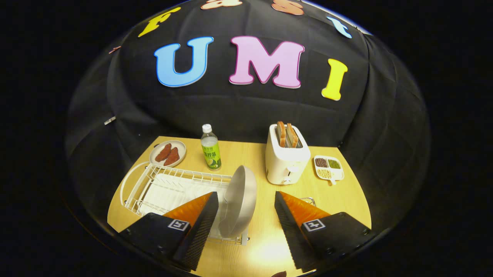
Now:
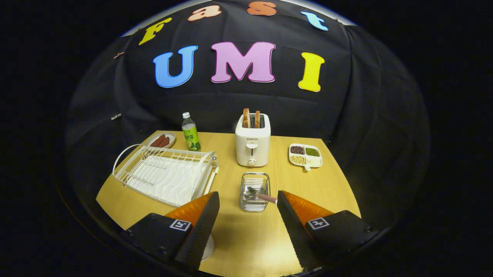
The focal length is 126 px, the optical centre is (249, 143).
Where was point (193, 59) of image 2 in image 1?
[208, 54]
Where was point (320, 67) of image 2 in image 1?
[343, 76]
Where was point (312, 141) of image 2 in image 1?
[331, 151]
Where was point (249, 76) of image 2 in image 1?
[274, 79]
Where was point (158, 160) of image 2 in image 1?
[171, 181]
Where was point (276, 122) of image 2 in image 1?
hidden
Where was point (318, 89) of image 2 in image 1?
[338, 98]
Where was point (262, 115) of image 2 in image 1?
[293, 129]
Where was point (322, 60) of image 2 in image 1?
[346, 69]
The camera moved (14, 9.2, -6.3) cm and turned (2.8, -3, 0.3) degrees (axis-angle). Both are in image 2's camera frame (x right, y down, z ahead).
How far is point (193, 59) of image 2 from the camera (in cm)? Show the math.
In image 1: (208, 54)
Lens distortion: too large to triangulate
Depth ≈ 48.7 cm
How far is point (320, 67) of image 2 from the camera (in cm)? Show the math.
In image 1: (343, 76)
Lens distortion: too large to triangulate
Depth ≈ 52.9 cm
